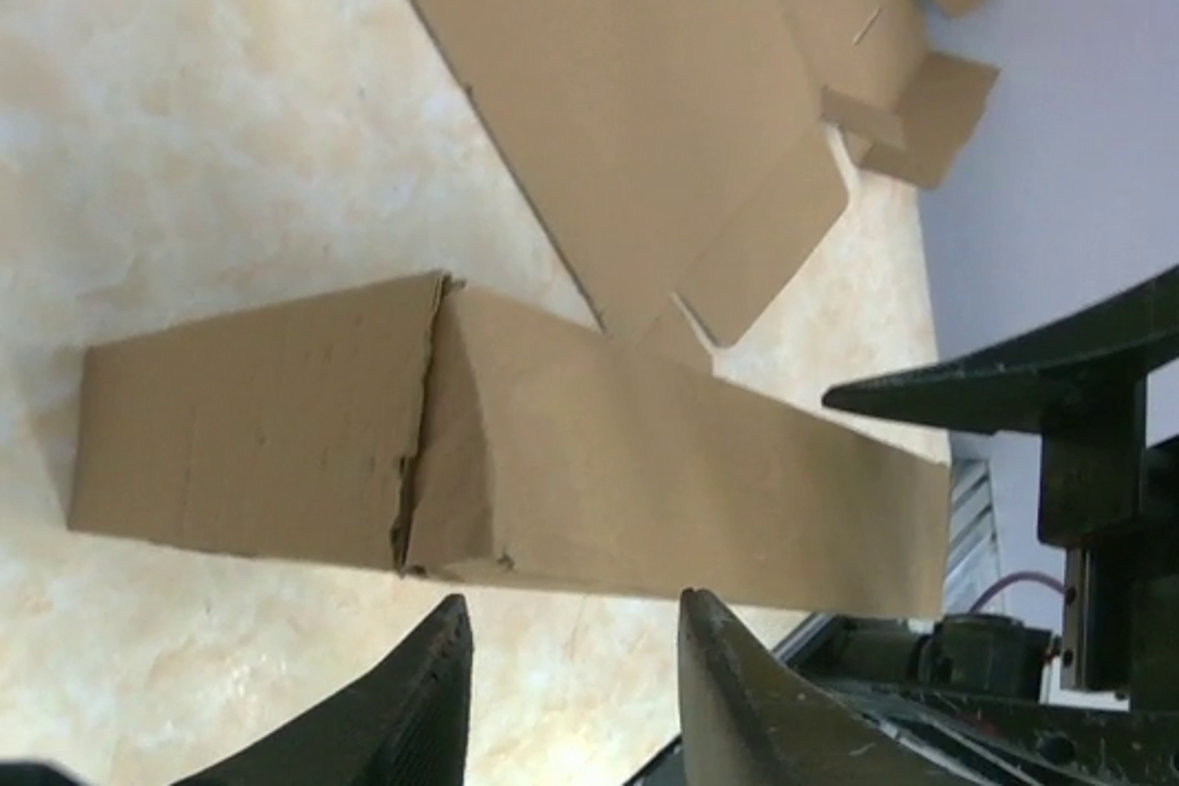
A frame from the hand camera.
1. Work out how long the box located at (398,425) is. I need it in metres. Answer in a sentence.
The object referred to as the box located at (398,425) is roughly 0.299 metres long.
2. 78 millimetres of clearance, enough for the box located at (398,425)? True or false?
true
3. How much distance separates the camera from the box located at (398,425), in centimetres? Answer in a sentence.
The camera sees the box located at (398,425) at a depth of 19.1 centimetres.
